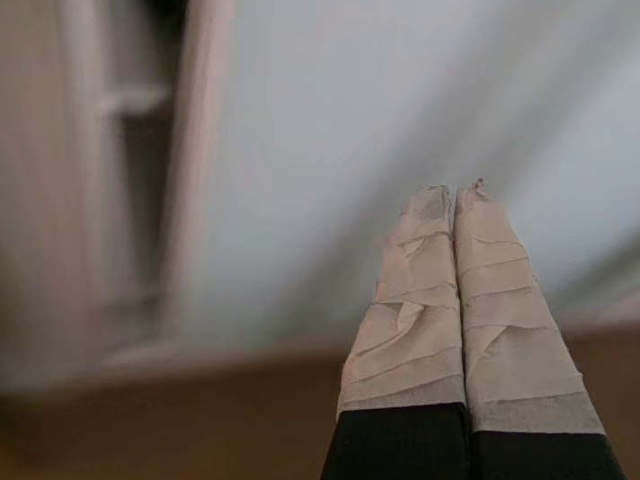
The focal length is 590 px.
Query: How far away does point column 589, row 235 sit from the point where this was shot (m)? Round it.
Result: roughly 0.76 m
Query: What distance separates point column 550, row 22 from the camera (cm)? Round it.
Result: roughly 41 cm
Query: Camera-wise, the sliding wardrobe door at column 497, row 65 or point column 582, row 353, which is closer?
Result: the sliding wardrobe door at column 497, row 65
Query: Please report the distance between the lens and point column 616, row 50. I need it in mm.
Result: roughly 441 mm
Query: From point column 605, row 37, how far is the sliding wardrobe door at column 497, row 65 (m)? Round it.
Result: roughly 0.09 m
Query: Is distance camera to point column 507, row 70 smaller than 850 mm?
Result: yes
